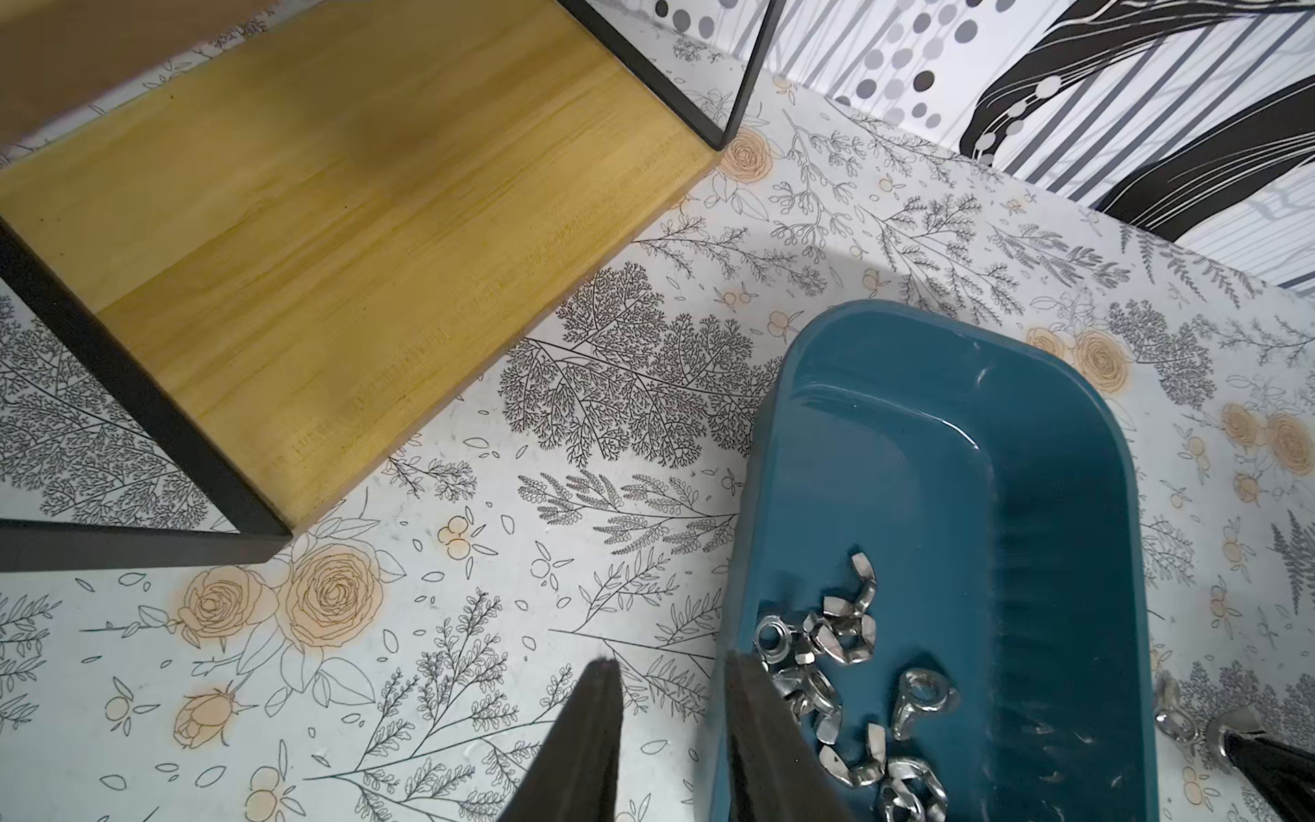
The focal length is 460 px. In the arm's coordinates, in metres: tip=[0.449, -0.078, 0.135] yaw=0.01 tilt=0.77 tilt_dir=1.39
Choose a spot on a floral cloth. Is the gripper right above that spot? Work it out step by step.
Floral cloth: at (349, 680)
Going straight down, the gripper lands at: (614, 608)
Error right in the picture: about -0.107 m
Error up in the picture: about -0.023 m
Picture right, in the arm's axes = (cos(yaw), sin(yaw)) = (cos(0.01), sin(0.01)) = (1.000, 0.010)
Picture up, in the arm's axes = (-sin(yaw), cos(yaw)) = (-0.010, 1.000)
Move = error right * picture right + error up * picture up = -0.107 * (1.000, 0.010) + (-0.023) * (-0.010, 1.000) = (-0.107, -0.024) m
New position = tip + move = (0.449, -0.078) + (-0.107, -0.024) = (0.342, -0.102) m
Length of the move = sqrt((-0.107)^2 + (-0.024)^2) = 0.110 m
Lined up (within 0.02 m)? 0.110 >= 0.02, so no
